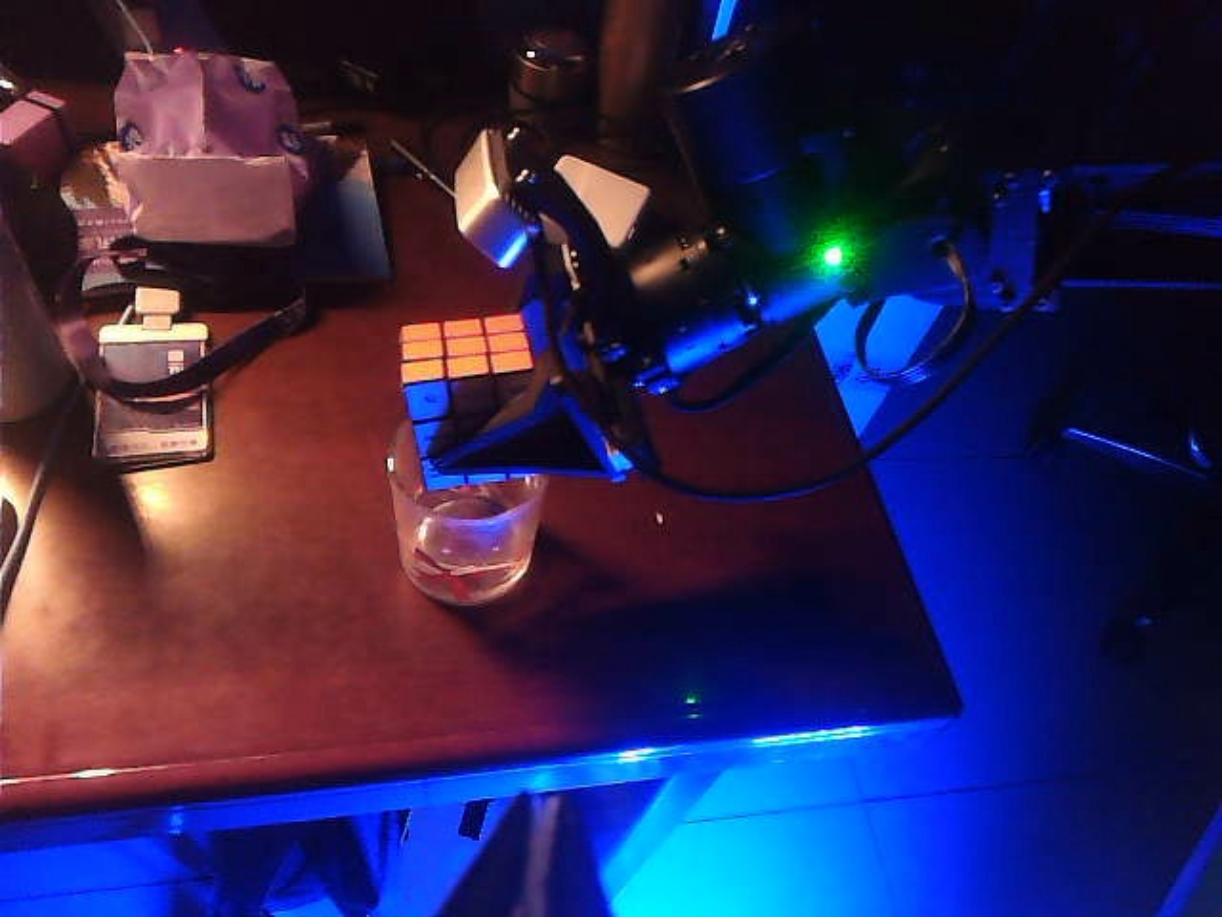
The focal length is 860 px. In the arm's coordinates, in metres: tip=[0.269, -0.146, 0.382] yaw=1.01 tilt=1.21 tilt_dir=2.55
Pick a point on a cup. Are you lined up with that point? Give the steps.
Cup: pixel (464, 535)
Spot straight below the gripper: below the picture
Gap right in the picture ≈ -0.042 m
Gap up in the picture ≈ 0.212 m
Picture right, in the arm's axes = (cos(yaw), sin(yaw)) = (cos(1.01), sin(1.01)) = (0.532, 0.847)
Picture up, in the arm's axes = (-sin(yaw), cos(yaw)) = (-0.847, 0.532)
Move = gap right × picture right + gap up × picture up = -0.042 × (0.532, 0.847) + 0.212 × (-0.847, 0.532) = (-0.202, 0.077) m
Target = tip + move = (0.269, -0.146) + (-0.202, 0.077) = (0.067, -0.069) m
Distance to move = √((-0.202)² + 0.077²) = 0.216 m
Lined up (within 0.02 m)? 0.216 ≥ 0.02, so no
